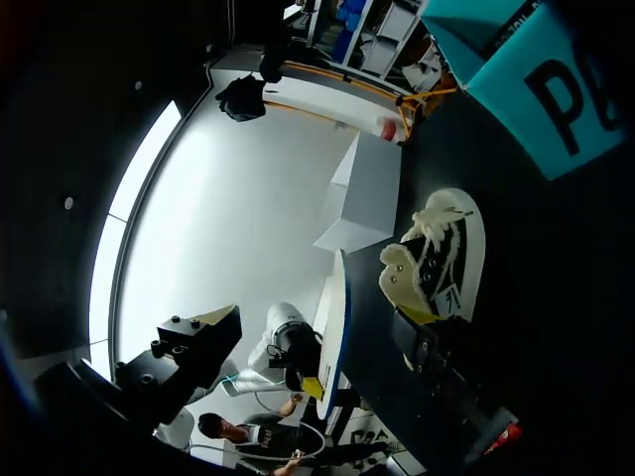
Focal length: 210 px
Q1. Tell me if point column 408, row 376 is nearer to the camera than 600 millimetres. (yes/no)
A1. Yes

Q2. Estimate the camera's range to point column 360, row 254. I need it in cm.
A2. About 68.2 centimetres.

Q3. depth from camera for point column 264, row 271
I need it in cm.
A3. It's 163.6 centimetres away.

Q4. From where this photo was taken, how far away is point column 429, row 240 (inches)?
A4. It's 8.5 inches away.

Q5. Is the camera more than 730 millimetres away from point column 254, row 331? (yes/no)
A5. Yes

